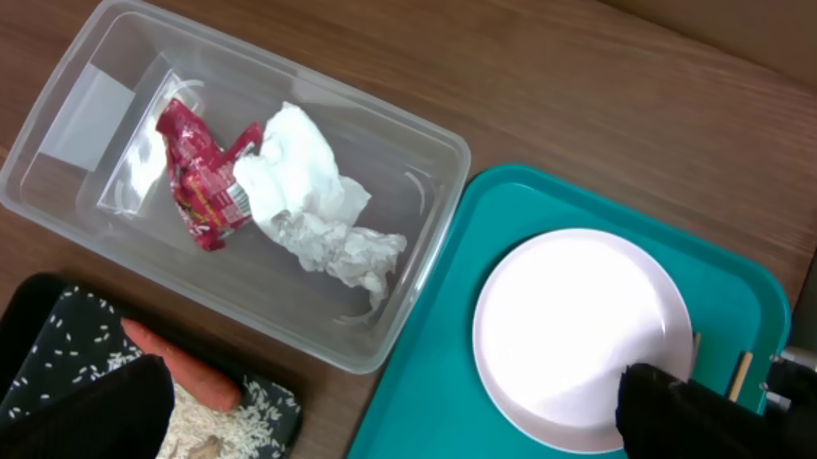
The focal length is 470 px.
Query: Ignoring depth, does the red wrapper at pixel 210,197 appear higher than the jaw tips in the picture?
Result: Yes
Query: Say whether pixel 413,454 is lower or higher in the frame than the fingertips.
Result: Lower
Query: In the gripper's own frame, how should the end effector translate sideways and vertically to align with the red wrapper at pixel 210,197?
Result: 16.3 centimetres left; 9.4 centimetres down
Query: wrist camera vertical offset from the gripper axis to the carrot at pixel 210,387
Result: 23.3 centimetres down
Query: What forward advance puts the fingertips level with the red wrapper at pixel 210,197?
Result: About 30.3 centimetres
